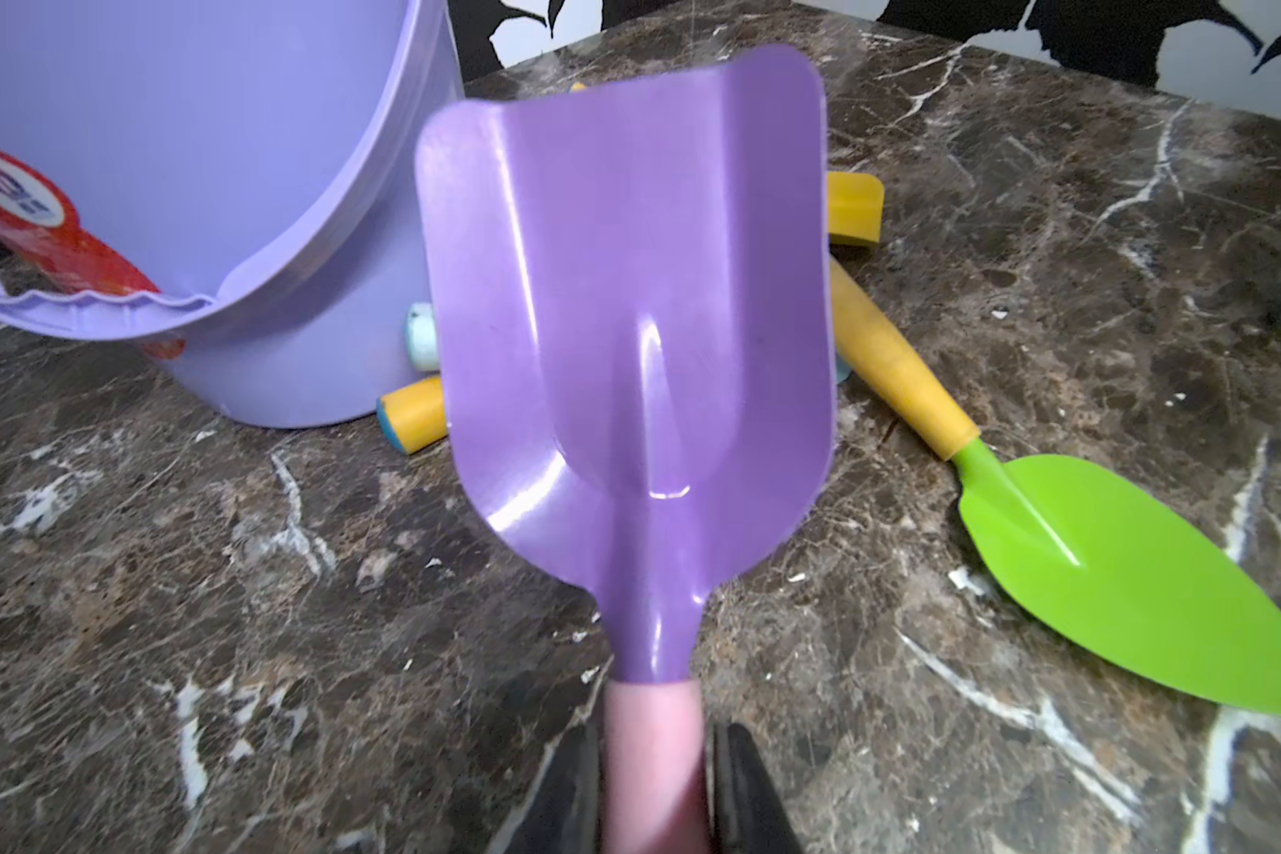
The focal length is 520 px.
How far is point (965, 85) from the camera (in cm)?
42.7
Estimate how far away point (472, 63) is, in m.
0.51
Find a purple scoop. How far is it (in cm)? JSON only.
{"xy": [626, 208], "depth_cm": 9.6}
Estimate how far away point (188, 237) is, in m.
0.16
